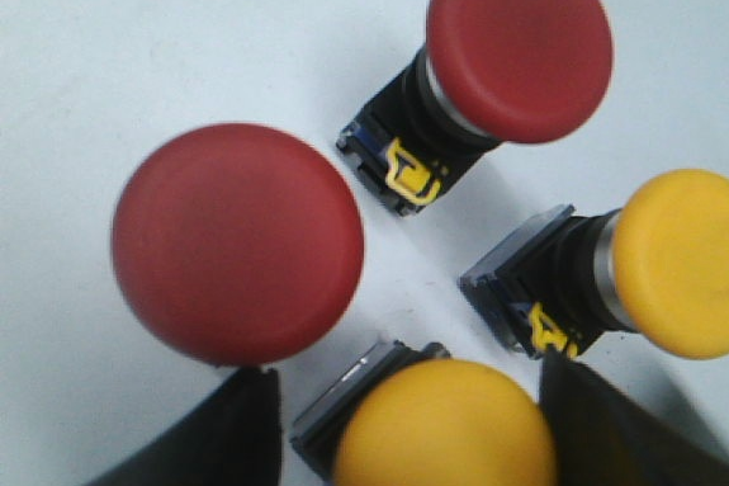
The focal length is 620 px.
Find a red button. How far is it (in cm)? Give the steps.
Pixel: (237, 234)
Edges: (112, 244), (363, 244)
Size in pixels = 363 - 112 = 251 px
Physical size ≈ 3.8 cm
Distance from the camera = focal length · physical size / size in pixels = 620 · 3.8 / 251 = 9.4 cm
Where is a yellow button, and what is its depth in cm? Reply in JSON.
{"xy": [444, 475], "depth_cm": 10.2}
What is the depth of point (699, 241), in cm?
12.4
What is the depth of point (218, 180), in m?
0.096
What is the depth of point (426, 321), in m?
0.185
